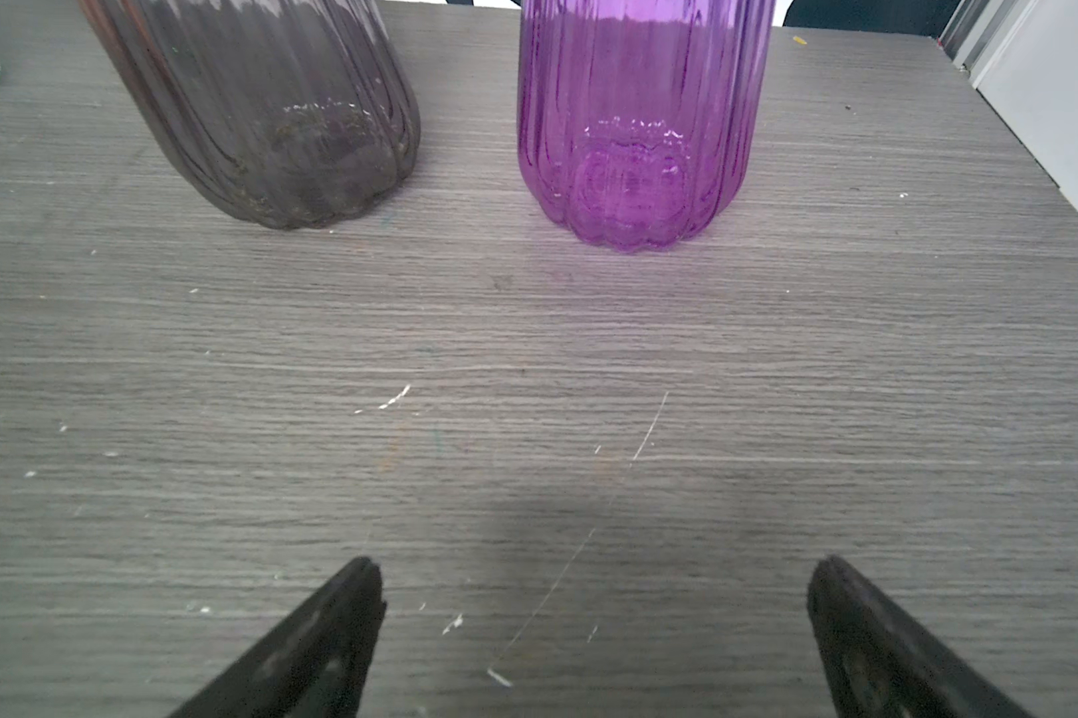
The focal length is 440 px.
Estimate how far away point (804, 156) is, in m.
0.262
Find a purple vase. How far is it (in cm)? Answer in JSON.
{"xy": [648, 2], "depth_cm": 13.5}
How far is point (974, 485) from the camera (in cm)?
15.6
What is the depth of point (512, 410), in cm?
16.1
